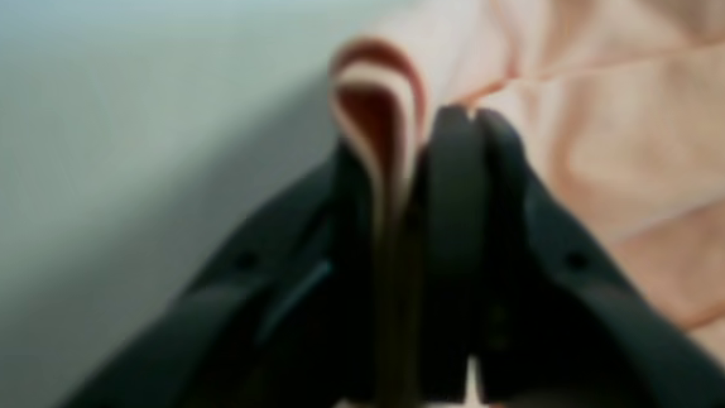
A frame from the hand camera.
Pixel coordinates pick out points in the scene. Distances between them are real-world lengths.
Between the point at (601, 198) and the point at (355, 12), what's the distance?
Looks like 96 millimetres.
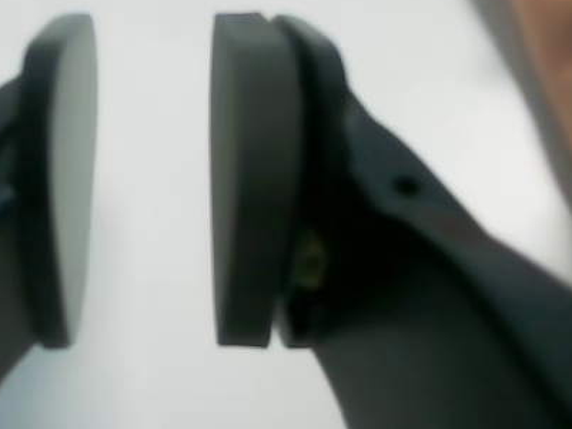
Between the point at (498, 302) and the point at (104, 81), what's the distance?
Looks like 111 millimetres.
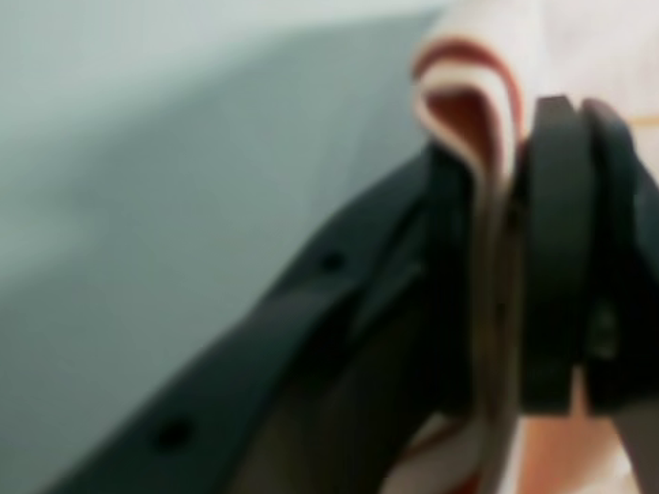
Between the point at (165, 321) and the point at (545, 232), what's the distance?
Looks like 72 millimetres.
